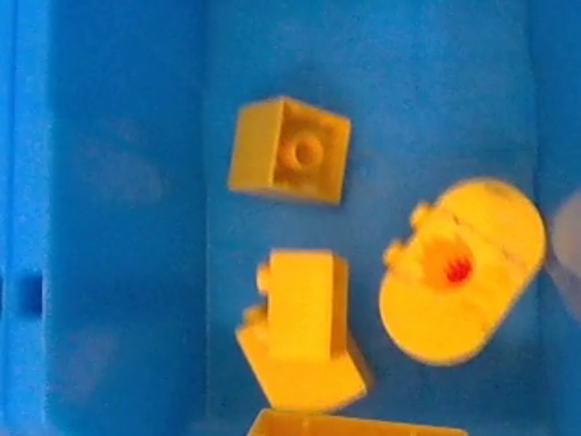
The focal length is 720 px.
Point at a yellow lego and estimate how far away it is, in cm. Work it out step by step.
Pixel: (471, 257)
Opposite edges: (400, 346), (513, 188)
Apparent size = sqrt((513 - 400)**2 + (346 - 188)**2) = 194 px
Physical size ~ 6.3 cm
Distance = focal length * physical size / apparent size = 720 * 6.3 / 194 = 23.4 cm
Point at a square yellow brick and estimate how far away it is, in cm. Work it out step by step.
Pixel: (301, 283)
Opposite edges: (302, 251), (302, 358)
Apparent size = 358 - 251 = 107 px
Physical size ~ 3.3 cm
Distance = focal length * physical size / apparent size = 720 * 3.3 / 107 = 22.2 cm
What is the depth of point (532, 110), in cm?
26.2
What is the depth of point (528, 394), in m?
0.253
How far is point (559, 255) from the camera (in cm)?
21.6
